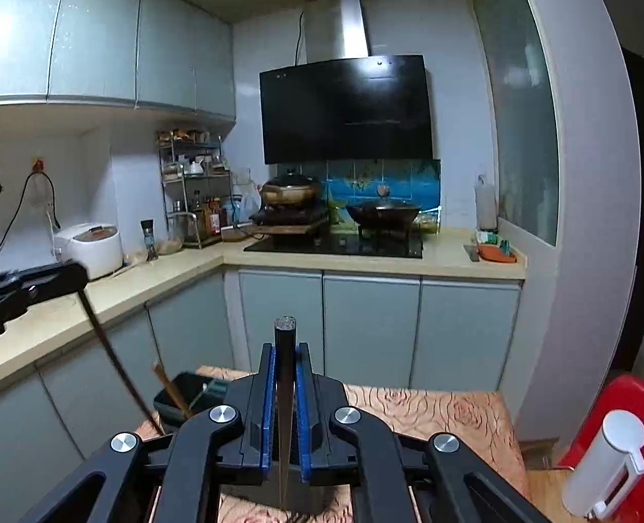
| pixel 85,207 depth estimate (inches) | 47.1 |
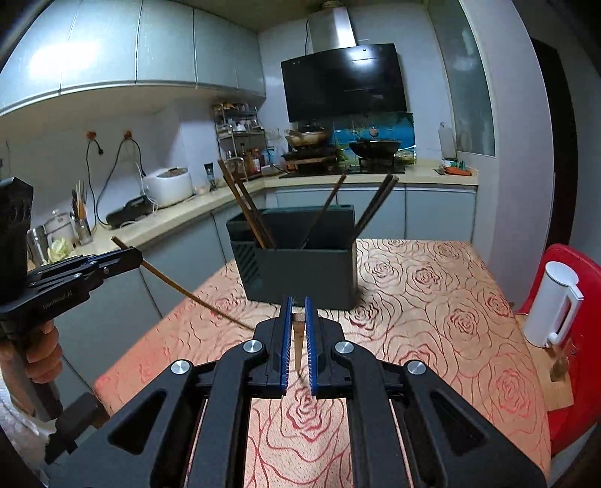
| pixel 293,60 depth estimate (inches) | 50.6 |
